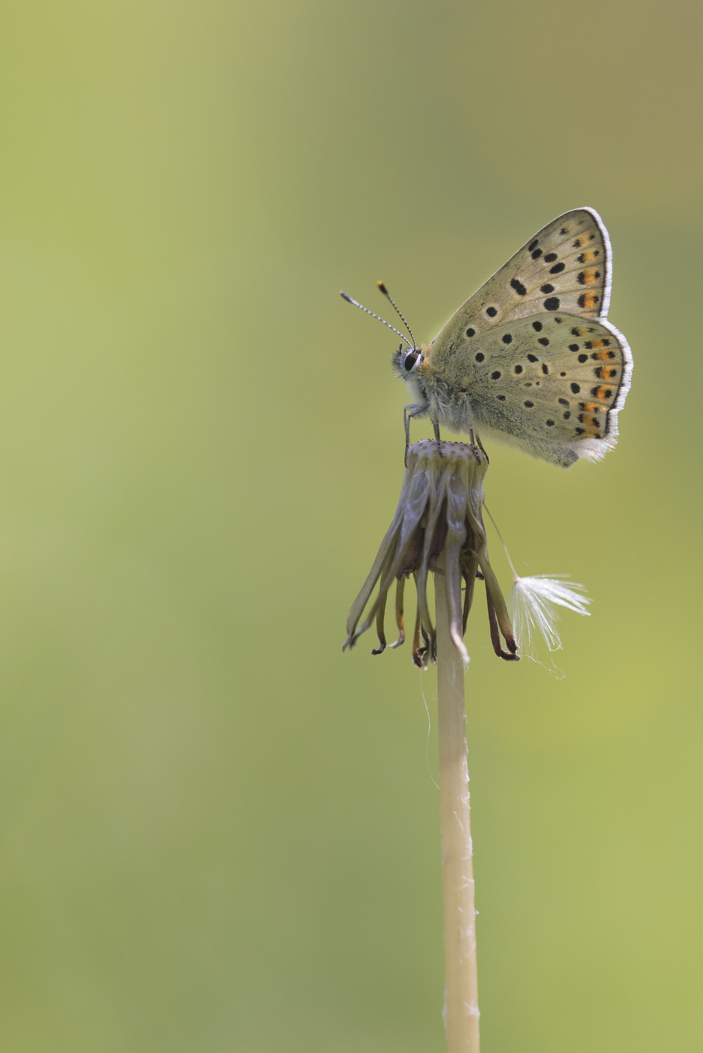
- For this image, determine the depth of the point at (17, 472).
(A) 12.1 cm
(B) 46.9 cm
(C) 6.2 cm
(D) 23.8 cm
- A
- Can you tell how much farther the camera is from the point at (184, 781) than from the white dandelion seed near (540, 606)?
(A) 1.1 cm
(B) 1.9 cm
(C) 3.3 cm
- C
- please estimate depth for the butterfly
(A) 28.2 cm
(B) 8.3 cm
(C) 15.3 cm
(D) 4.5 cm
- B
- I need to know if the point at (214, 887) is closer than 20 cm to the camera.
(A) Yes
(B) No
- A
